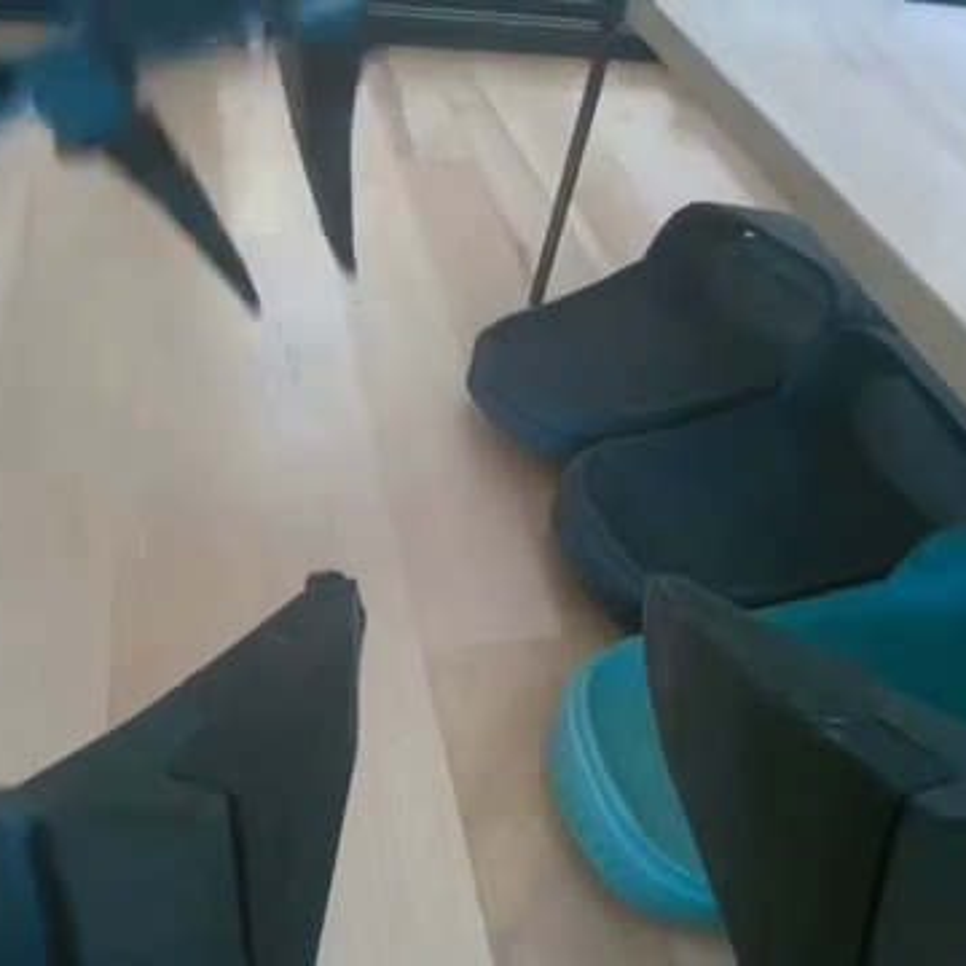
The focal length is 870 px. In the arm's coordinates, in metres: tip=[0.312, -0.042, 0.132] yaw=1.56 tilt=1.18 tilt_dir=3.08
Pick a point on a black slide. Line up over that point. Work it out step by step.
Black slide: at (674, 339)
Where the gripper would land: below the picture
Error right in the picture ≈ 0.100 m
Error up in the picture ≈ 0.234 m
Picture right, in the arm's axes = (cos(yaw), sin(yaw)) = (cos(1.56), sin(1.56)) = (0.011, 1.000)
Picture up, in the arm's axes = (-sin(yaw), cos(yaw)) = (-1.000, 0.011)
Move = error right × picture right + error up × picture up = 0.100 × (0.011, 1.000) + 0.234 × (-1.000, 0.011) = (-0.233, 0.103) m
Goal = tip + move = (0.312, -0.042) + (-0.233, 0.103) = (0.079, 0.061) m
Distance to move = √((-0.233)² + 0.103²) = 0.255 m
Lined up already (within 0.02 m)? 0.255 ≥ 0.02, so no
